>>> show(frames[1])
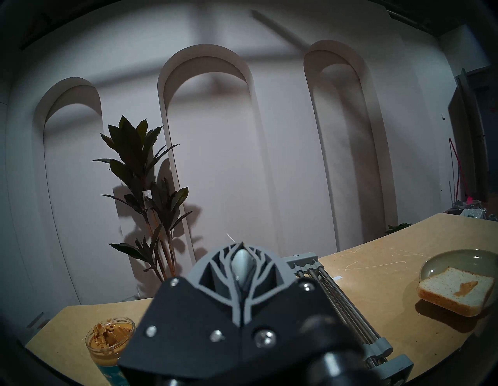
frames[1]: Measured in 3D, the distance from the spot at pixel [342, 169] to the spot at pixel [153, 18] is 2.34 m.
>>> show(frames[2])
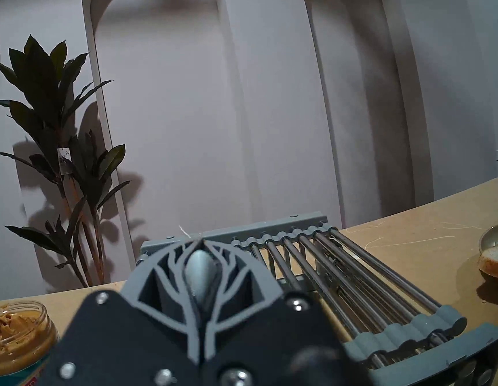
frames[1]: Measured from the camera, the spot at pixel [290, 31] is 1.59 m away.
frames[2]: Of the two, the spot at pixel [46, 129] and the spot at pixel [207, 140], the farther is the spot at pixel [207, 140].
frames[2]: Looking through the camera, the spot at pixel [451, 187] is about 2.06 m away.
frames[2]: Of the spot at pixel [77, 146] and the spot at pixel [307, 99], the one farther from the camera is the spot at pixel [307, 99].
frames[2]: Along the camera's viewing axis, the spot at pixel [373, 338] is 0.14 m out.
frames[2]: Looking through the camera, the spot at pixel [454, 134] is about 2.02 m away.
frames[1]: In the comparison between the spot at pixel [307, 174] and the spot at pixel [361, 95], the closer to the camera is the spot at pixel [307, 174].
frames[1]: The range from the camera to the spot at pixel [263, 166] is 1.77 m.
